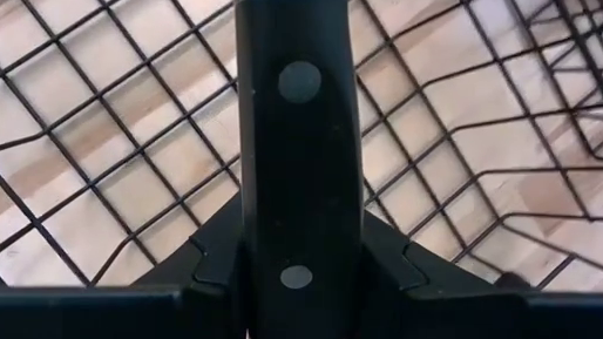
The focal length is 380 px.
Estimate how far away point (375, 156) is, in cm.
18.1
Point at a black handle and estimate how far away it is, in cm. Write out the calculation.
Position in the image: (297, 90)
Edges: (243, 177), (360, 173)
Apparent span = sqrt((360 - 243)^2 + (177 - 173)^2) = 117 px
Real span ≈ 1.9 cm
Distance = focal length * real span / apparent span = 380 * 1.9 / 117 = 6.2 cm
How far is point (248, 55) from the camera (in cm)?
5.7
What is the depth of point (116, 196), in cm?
15.8
